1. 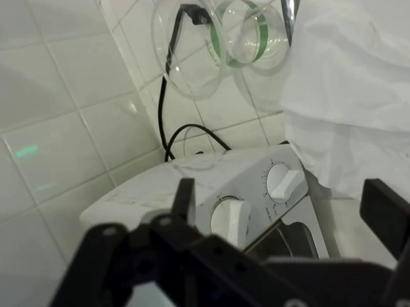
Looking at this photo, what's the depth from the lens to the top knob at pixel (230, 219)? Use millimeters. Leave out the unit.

262

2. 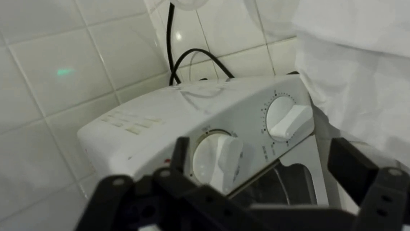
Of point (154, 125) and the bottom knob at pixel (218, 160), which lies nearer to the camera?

bottom knob at pixel (218, 160)

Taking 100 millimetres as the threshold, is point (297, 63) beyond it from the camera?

Yes.

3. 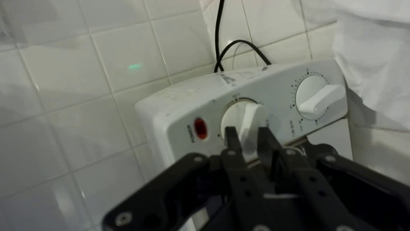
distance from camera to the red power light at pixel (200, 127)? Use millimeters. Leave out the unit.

176

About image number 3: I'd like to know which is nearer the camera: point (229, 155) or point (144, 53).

point (229, 155)

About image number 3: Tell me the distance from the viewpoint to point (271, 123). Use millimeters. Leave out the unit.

198

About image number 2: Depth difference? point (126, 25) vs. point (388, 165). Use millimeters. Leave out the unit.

244

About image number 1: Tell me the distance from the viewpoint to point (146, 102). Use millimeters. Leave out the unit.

591

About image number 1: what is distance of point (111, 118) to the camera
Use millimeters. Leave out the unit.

558

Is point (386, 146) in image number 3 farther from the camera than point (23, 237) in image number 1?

No.

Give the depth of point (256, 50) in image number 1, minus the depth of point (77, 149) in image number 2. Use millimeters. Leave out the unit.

-132

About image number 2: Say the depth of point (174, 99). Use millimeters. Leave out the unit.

291

